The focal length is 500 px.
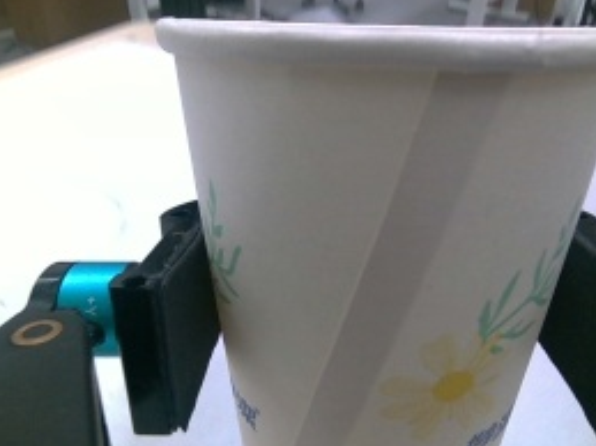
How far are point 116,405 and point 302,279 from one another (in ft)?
0.409

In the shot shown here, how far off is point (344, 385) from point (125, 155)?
0.828 feet

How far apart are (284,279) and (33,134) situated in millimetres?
296

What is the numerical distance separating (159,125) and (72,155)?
57 millimetres

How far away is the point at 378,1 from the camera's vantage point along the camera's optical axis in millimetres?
3148

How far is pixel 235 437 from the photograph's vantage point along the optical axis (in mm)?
155

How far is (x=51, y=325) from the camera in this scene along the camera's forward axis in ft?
0.228

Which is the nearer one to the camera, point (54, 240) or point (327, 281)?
point (327, 281)

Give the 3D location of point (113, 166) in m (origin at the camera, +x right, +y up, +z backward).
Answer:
(-0.101, 0.031, -0.283)

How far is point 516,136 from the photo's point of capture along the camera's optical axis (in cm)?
5.4

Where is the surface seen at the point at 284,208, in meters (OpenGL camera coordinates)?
(-0.002, 0.002, -0.064)

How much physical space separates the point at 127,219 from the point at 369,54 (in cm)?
21.4

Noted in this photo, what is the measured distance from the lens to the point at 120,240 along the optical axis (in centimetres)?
23.2

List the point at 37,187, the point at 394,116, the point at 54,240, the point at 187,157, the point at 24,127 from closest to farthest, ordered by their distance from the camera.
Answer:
1. the point at 394,116
2. the point at 54,240
3. the point at 37,187
4. the point at 187,157
5. the point at 24,127

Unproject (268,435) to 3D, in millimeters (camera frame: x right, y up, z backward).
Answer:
(-5, -39, -90)

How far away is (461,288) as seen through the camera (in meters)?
0.064

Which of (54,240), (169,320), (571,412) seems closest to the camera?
(169,320)

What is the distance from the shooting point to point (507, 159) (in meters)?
0.056

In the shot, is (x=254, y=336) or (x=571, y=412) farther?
(x=571, y=412)

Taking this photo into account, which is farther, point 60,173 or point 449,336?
point 60,173

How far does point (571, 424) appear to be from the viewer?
15.7 centimetres

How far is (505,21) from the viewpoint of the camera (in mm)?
2799
